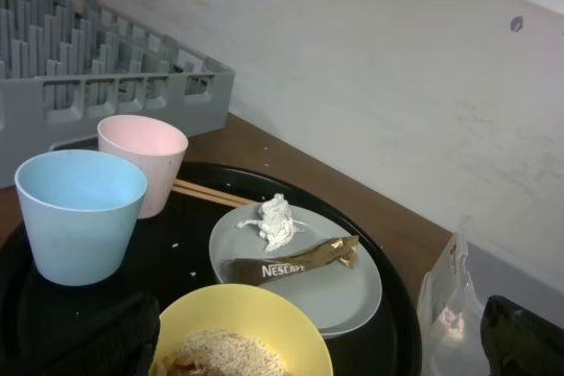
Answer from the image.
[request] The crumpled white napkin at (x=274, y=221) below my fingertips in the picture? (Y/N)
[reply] N
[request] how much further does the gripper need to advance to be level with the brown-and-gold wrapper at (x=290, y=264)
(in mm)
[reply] about 210 millimeters
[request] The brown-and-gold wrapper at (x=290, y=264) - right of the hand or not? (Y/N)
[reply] N
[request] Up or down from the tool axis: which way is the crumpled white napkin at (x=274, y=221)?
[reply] down
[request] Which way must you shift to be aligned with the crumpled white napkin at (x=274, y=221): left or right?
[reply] left
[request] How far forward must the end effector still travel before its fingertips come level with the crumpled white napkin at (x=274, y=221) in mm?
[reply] about 269 millimeters
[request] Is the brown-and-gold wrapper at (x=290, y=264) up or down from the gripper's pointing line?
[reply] down
